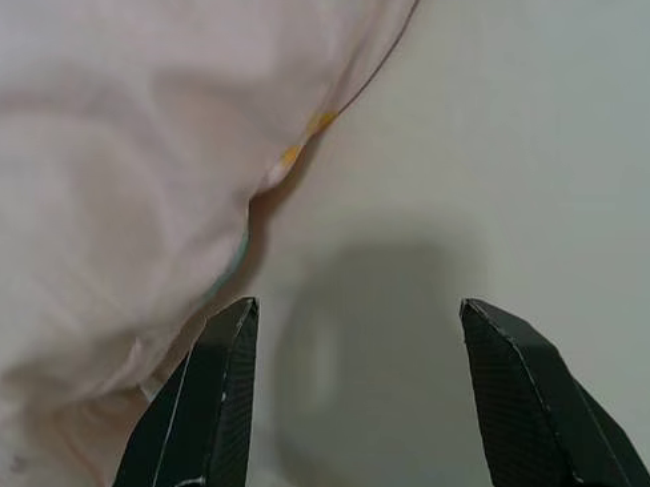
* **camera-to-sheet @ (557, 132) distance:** 19.9cm
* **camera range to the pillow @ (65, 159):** 14.5cm
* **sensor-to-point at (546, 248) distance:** 19.1cm
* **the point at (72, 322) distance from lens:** 14.8cm
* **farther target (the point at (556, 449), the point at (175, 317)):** The point at (175, 317)
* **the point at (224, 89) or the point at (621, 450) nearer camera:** The point at (621, 450)
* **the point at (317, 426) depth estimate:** 20.6cm
